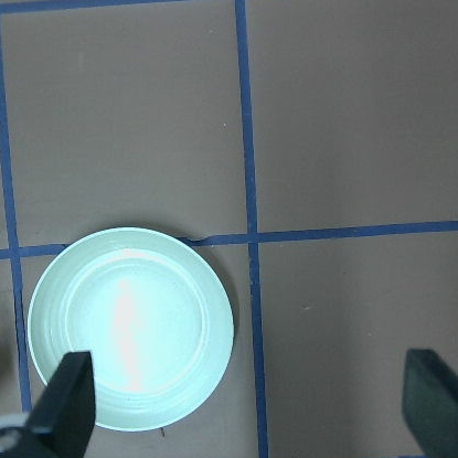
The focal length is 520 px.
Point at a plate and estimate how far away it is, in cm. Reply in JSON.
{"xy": [129, 296], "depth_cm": 51.0}
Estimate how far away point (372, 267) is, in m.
0.51
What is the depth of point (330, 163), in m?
0.50
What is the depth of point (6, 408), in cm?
52.7
